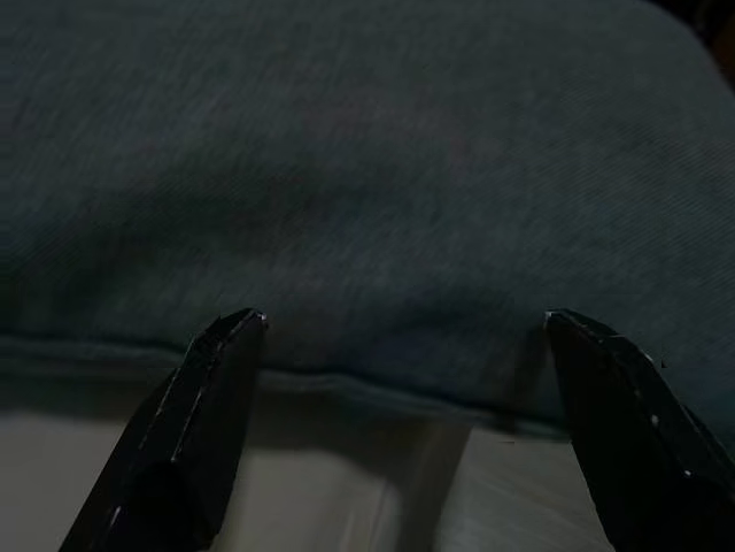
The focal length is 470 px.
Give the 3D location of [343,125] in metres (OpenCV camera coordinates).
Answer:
(-0.006, -0.035, 0.113)

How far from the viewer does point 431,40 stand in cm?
13.1

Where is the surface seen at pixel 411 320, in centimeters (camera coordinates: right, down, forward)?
(1.0, 1.1, 11.4)

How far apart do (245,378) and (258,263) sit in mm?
28

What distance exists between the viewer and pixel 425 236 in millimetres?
112

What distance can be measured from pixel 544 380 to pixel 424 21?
10.4 centimetres

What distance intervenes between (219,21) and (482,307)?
0.102m

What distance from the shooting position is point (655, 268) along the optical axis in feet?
0.383

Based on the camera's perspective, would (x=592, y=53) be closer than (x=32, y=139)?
No

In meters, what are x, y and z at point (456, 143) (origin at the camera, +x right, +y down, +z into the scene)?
(0.022, -0.032, 0.118)

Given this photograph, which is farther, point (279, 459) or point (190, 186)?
point (279, 459)

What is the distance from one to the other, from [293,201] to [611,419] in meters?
0.079

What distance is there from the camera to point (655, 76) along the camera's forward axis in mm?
148

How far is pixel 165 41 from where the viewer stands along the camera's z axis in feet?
0.400

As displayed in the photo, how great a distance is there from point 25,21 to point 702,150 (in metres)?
0.187

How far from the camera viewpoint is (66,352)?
12.3 cm

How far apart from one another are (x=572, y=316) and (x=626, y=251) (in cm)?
2.7

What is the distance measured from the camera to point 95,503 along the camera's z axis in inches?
2.44

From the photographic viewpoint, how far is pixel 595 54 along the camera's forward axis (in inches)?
5.74

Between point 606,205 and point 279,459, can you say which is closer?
point 606,205

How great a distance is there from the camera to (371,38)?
0.423 feet
